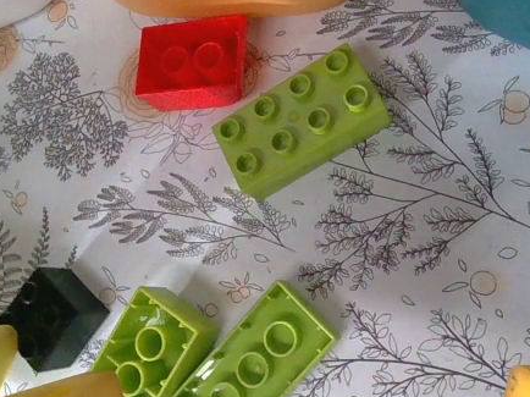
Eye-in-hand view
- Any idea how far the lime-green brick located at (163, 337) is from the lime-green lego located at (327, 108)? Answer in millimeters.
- That's roughly 106 millimeters.
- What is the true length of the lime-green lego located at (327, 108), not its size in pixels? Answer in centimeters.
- It's about 6.1 centimeters long.
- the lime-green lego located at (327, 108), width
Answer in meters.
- 0.035 meters wide.
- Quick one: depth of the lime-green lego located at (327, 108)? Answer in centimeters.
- It's roughly 17.9 centimeters from the lens.
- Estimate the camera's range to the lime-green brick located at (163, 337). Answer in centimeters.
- 17.9 centimeters or so.
